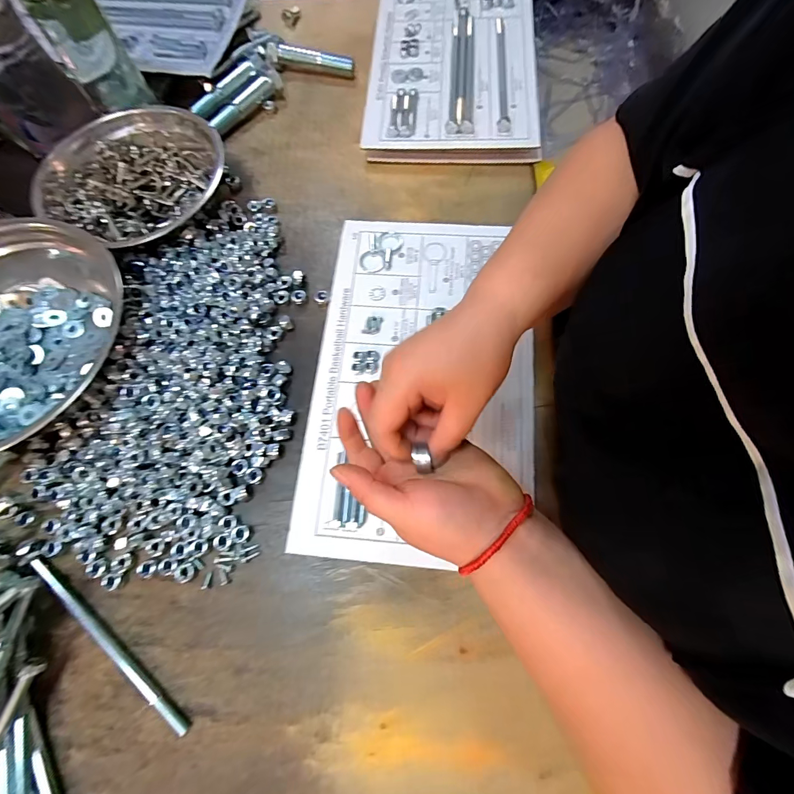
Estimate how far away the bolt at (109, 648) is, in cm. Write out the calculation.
Edge pixels: (35, 558), (187, 732)
Actual span: about 20.0 cm
Span in the image = sqrt((187 - 35)^2 + (732 - 558)^2) = 231 px
Focal length: about 390 px
Depth = focal length * actual span / span in the image = 390 * 20.0 / 231 = 33.8 cm
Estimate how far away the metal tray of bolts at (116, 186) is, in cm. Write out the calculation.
Edge pixels: (32, 210), (224, 147)
Actual span: about 25.0 cm
Span in the image = sqrt((224 - 32)^2 + (210 - 147)^2) = 202 px
Depth = focal length * actual span / span in the image = 390 * 25.0 / 202 = 48.3 cm
